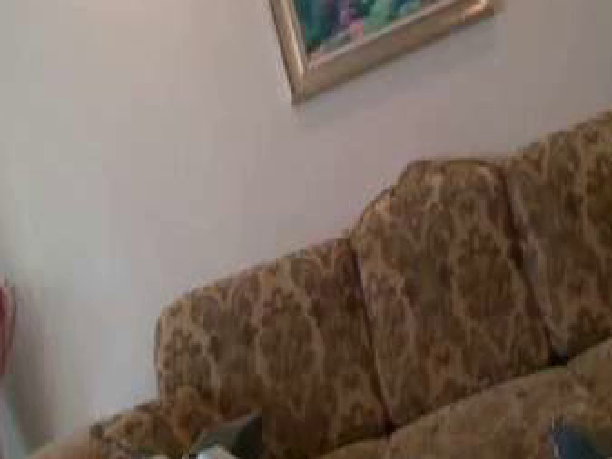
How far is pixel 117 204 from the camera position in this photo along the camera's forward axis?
2404 mm

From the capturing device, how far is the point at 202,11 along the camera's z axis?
2.330 m

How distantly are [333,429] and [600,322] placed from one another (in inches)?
32.94

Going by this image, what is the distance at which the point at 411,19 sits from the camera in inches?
85.60

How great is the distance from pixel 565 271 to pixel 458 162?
484mm

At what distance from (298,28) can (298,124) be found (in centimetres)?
27.1

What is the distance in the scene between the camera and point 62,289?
2453 mm

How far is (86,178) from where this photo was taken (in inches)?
95.71

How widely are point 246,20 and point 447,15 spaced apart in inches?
30.02

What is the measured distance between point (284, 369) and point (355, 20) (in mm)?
1007

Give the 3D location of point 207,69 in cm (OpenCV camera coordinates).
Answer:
(-36.9, -46.0, 232.8)

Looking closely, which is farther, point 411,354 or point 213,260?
point 213,260

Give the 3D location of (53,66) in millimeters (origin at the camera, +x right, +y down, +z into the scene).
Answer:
(-993, -486, 2463)

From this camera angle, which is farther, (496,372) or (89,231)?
(89,231)

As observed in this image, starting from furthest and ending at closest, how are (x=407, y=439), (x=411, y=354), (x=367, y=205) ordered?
(x=367, y=205)
(x=411, y=354)
(x=407, y=439)

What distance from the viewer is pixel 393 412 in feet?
5.866

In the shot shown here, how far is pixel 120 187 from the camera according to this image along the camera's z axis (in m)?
2.401

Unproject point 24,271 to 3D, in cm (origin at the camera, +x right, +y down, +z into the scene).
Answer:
(-111.7, 12.7, 248.7)

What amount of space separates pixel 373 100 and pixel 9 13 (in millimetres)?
1493

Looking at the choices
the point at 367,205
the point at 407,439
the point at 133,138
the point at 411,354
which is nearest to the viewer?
the point at 407,439

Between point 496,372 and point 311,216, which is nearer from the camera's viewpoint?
point 496,372

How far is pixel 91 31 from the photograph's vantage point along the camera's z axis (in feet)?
7.964

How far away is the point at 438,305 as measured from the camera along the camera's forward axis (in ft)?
5.947
